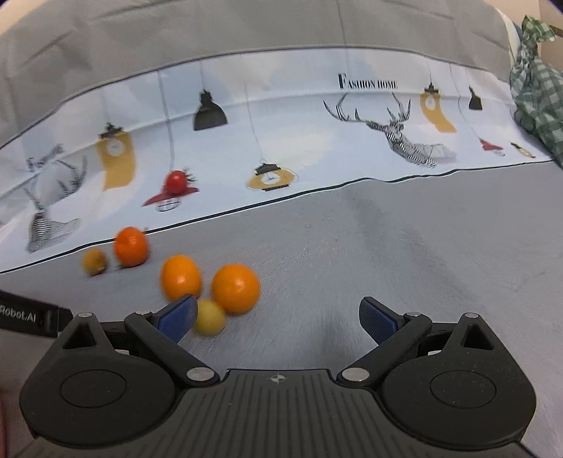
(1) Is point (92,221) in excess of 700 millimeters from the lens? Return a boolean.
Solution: false
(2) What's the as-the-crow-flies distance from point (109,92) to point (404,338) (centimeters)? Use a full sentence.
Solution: In the real scene, point (109,92) and point (404,338) are separated by 47 centimeters, point to point.
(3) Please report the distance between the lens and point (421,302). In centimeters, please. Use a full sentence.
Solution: From where the picture was taken, point (421,302) is about 19 centimeters away.
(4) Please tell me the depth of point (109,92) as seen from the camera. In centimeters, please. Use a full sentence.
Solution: The estimated depth of point (109,92) from the camera is 31 centimeters.
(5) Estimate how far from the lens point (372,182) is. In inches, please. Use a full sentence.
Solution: Relative to the camera, point (372,182) sits at a depth of 13 inches.
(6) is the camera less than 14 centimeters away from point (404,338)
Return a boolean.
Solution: true
